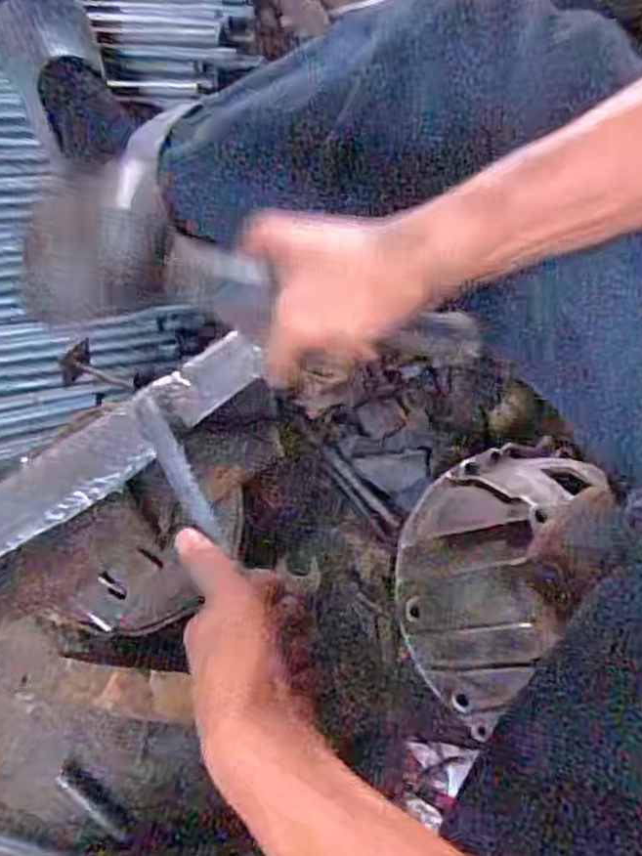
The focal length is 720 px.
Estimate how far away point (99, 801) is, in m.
0.656
